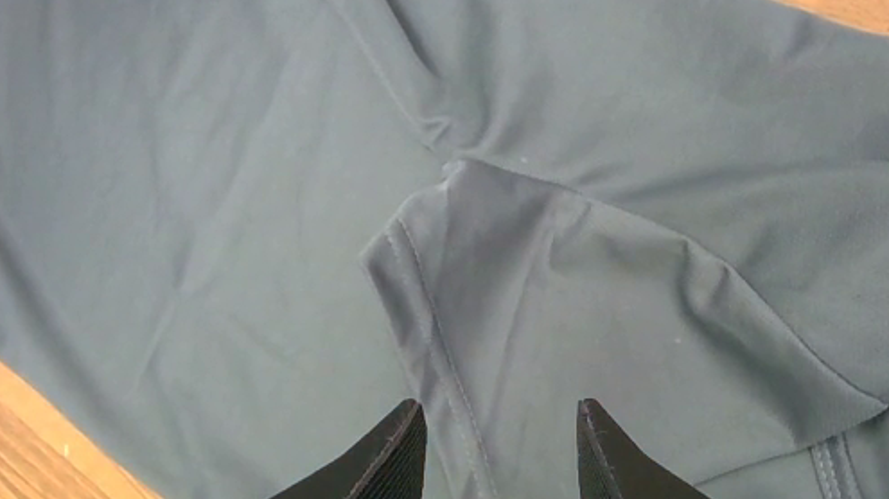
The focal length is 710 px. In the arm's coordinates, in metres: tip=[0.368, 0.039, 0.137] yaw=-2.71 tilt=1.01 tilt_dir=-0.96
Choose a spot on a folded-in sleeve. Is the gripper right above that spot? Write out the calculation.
Folded-in sleeve: pixel (484, 338)
Going straight down, the gripper lands at: (599, 411)
Error right in the image ≈ -0.045 m
Error up in the image ≈ 0.029 m
Image right, in the arm's axes = (cos(yaw), sin(yaw)) = (cos(-2.71), sin(-2.71)) = (-0.908, -0.418)
Image up, in the arm's axes = (-sin(yaw), cos(yaw)) = (0.418, -0.908)
Move = error right · image right + error up · image up = -0.045 · (-0.908, -0.418) + 0.029 · (0.418, -0.908) = (0.053, -0.008) m
Goal = tip + move = (0.368, 0.039) + (0.053, -0.008) = (0.421, 0.031) m
Length of the move = √(0.053² + (-0.008)²) = 0.054 m
Lined up (within 0.02 m)? 0.054 ≥ 0.02, so no
